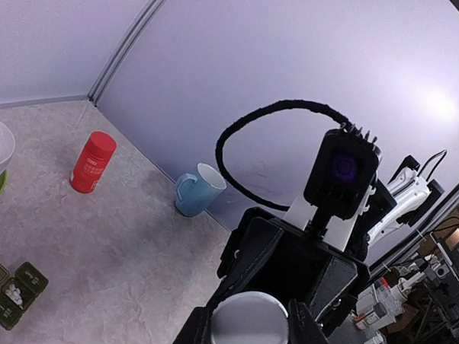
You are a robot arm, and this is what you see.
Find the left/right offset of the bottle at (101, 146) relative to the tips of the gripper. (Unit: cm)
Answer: 23.4 centimetres left
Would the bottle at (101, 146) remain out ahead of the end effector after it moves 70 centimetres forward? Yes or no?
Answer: no
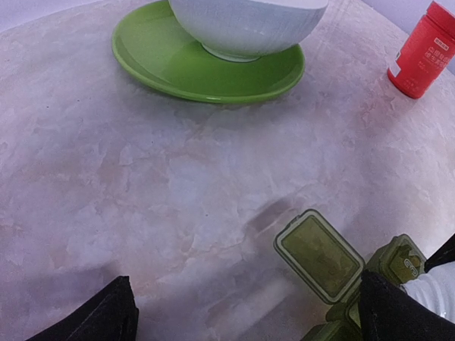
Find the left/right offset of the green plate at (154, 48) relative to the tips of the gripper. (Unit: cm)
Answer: 6.8 centimetres left
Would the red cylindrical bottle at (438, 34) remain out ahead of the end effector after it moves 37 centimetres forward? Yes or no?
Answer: no
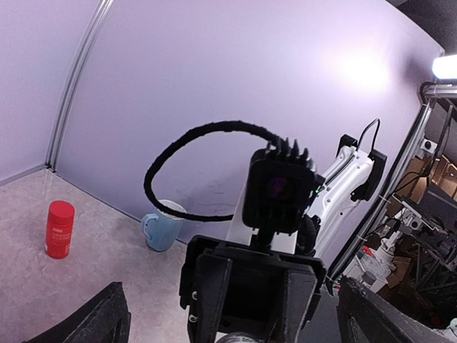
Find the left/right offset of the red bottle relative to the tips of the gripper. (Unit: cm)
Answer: 29.3 centimetres left
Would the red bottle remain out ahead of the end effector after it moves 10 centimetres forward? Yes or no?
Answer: yes
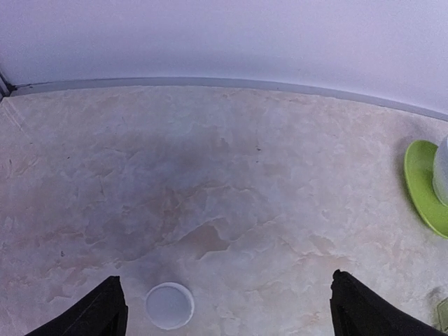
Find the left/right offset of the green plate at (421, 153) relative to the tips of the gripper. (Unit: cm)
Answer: 27.9 centimetres right
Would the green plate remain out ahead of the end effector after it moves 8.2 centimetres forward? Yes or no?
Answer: yes
